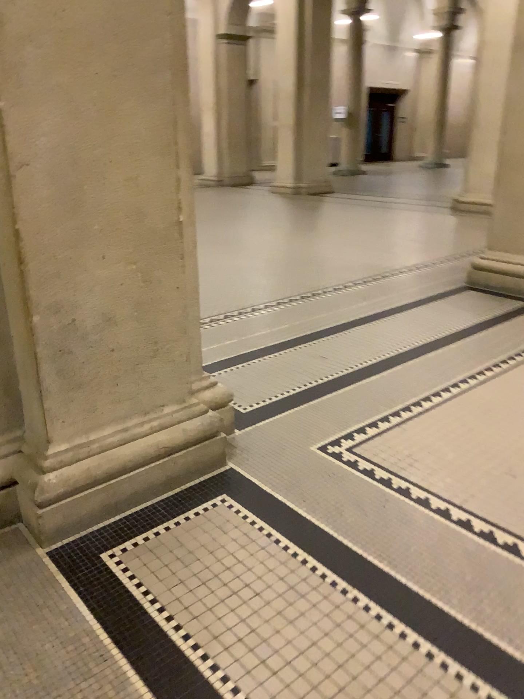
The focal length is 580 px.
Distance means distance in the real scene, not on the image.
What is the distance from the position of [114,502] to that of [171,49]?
1436mm

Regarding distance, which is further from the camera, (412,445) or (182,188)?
(412,445)

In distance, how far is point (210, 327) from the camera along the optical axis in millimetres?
3748

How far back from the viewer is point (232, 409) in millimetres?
2623

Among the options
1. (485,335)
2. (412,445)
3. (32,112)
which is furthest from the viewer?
(485,335)

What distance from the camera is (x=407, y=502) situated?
202cm

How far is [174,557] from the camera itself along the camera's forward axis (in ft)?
5.73

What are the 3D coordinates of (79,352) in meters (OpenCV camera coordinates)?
(-0.56, 0.03, 1.80)

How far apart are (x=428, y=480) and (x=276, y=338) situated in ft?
5.31

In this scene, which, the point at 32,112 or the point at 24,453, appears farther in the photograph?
the point at 24,453

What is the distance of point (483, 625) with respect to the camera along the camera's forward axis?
150cm

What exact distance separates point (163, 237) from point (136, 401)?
562 millimetres

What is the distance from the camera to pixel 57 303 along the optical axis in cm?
172

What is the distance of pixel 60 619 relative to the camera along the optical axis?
1.52 metres

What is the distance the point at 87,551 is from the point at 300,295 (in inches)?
119

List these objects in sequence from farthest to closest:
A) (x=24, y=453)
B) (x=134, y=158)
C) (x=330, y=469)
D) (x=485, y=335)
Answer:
(x=485, y=335), (x=330, y=469), (x=24, y=453), (x=134, y=158)

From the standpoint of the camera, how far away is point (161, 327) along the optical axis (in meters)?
1.98

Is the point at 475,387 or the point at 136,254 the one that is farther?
the point at 475,387

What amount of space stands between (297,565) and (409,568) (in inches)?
12.9

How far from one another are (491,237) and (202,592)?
4188mm

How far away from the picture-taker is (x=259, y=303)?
14.0 ft

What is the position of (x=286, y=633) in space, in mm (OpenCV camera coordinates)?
(66, 743, 1482)

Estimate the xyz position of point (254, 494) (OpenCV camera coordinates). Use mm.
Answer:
(-25, 540, 2062)
